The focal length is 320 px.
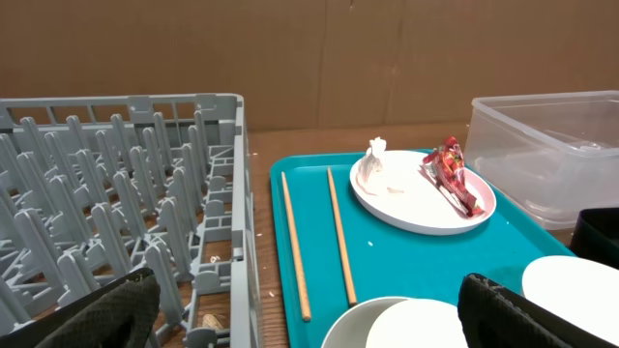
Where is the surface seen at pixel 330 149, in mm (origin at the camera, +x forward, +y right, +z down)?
(557, 35, -45)

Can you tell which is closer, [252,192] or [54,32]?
[252,192]

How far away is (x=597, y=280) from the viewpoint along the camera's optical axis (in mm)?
270

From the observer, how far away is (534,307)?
70 mm

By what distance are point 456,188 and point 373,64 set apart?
0.302 m

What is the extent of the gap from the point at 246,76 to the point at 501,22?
498mm

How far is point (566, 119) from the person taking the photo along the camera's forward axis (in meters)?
0.547

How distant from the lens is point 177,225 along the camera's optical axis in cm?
26.2

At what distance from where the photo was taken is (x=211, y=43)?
51.9 centimetres

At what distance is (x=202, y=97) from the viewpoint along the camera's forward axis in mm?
469

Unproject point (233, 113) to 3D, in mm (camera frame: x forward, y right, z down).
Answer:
(486, -119, -95)

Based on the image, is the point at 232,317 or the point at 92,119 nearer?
the point at 232,317

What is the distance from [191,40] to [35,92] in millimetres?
272

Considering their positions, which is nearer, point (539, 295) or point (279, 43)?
point (539, 295)

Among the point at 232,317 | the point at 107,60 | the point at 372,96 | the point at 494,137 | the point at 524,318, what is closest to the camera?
the point at 524,318

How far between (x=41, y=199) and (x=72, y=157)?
0.372ft

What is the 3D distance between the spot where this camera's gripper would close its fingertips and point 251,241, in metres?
0.185

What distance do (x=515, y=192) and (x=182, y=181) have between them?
0.417m

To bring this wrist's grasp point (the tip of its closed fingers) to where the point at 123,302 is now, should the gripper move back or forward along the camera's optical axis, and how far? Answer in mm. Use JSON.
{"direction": "back", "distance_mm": 18}

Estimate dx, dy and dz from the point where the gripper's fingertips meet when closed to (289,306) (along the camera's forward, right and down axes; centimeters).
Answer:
(16.9, -1.7, 7.8)

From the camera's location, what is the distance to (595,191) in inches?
14.74

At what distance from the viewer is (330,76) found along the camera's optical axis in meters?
0.588

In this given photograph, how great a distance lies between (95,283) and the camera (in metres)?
0.217

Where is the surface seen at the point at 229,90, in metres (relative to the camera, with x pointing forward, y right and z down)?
(0.565, -0.145, -0.152)

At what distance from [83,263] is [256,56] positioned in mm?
432

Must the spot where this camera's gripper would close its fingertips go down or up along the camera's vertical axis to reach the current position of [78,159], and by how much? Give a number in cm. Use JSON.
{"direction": "up", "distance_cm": 5.0}

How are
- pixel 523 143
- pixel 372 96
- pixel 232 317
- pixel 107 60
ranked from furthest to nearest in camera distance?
1. pixel 372 96
2. pixel 107 60
3. pixel 523 143
4. pixel 232 317
